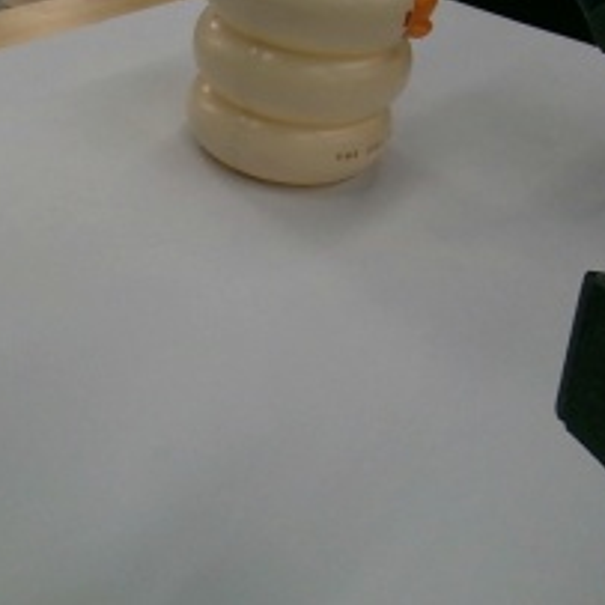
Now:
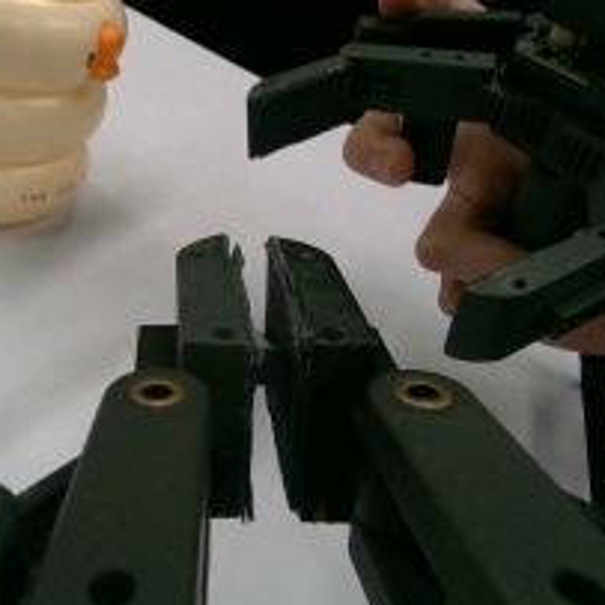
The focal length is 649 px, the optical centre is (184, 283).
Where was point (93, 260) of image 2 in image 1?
[402, 212]
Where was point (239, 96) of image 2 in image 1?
[529, 47]
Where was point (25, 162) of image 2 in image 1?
[339, 122]
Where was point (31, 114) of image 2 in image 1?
[347, 76]
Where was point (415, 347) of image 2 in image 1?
out of view
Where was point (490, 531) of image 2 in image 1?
on the gripper
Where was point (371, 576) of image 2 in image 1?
on the gripper
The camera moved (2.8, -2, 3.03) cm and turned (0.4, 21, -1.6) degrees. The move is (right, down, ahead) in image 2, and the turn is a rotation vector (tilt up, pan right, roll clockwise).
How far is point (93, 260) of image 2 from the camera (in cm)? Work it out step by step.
Match in image 1: (402, 212)
Lens distortion: small
Corrected for the turn = (402, 212) rotated by (-0.4, -21, 1.6) degrees = (158, 223)
Parallax in x = 158 − 93 = 65 px
Pixels from centre = 158 − 184 = -26 px
Depth = (focal length × move right − pixels from centre × move ahead) / parallax = (649 × 2.8 − (-26) × 3.03) / 65 = (1817.2 − (-78.78)) / 65 = 1895.98 / 65 = 29.2 cm
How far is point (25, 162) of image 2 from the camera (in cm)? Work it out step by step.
Match in image 1: (339, 122)
Lens distortion: small
Corrected for the turn = (339, 122) rotated by (-0.4, -21, 1.6) degrees = (102, 131)
Parallax in x = 102 − 25 = 77 px
Pixels from centre = 102 − 184 = -82 px
Depth = (focal length × move right − pixels from centre × move ahead) / parallax = (649 × 2.8 − (-82) × 3.03) / 77 = (1817.2 − (-248.46)) / 77 = 2065.66 / 77 = 26.8 cm
